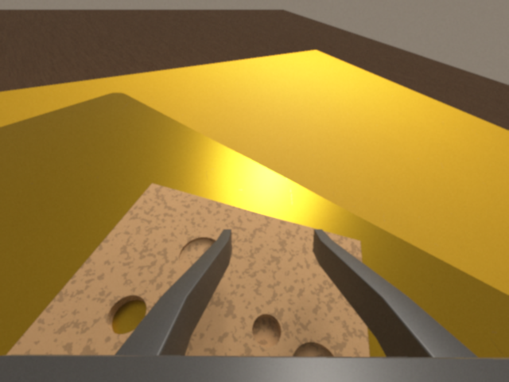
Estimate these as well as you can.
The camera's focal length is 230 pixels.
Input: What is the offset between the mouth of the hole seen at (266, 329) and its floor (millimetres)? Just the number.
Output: 6
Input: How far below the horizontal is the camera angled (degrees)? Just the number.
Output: 46
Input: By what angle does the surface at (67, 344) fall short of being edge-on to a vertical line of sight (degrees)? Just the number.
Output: 90
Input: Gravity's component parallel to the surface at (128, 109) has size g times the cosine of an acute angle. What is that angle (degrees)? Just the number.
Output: 90
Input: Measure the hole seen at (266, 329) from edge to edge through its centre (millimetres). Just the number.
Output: 18
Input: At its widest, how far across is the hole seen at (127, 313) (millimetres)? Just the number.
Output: 22
